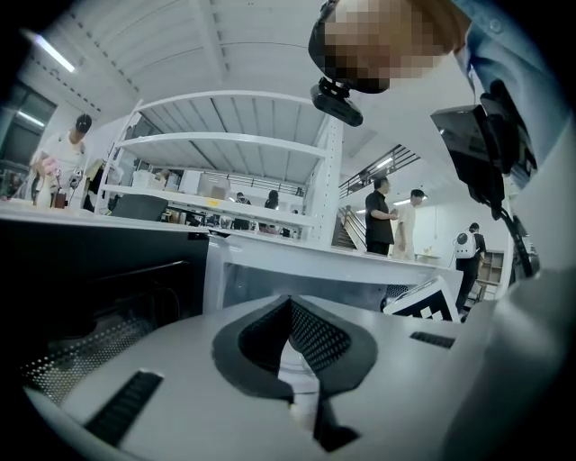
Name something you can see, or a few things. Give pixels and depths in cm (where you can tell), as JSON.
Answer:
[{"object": "tall white shelving rack", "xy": [225, 145], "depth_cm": 79.3}, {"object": "staircase", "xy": [343, 232]}, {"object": "white ribbed ceiling", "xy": [180, 46]}]

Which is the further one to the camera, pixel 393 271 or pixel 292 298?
pixel 393 271

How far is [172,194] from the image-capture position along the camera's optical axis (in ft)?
2.110

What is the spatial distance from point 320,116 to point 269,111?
403 mm

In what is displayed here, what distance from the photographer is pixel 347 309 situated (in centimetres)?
8.1

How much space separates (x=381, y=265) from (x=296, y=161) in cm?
92.7

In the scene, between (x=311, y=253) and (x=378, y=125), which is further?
(x=378, y=125)

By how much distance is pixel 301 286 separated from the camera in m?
0.396

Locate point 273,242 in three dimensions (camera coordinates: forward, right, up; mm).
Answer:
(133, -15, -12)

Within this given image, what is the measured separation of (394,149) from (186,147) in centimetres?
472.2

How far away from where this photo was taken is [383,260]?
145 mm

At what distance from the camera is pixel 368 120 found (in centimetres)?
134.4

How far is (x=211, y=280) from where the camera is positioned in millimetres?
124

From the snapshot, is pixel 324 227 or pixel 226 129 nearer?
pixel 324 227

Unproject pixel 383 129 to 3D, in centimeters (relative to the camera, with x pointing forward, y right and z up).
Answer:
(138.2, 131.6, 139.2)

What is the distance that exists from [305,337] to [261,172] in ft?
4.177

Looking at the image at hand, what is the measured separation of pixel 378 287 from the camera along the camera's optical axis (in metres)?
0.237

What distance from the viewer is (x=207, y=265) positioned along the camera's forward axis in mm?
122
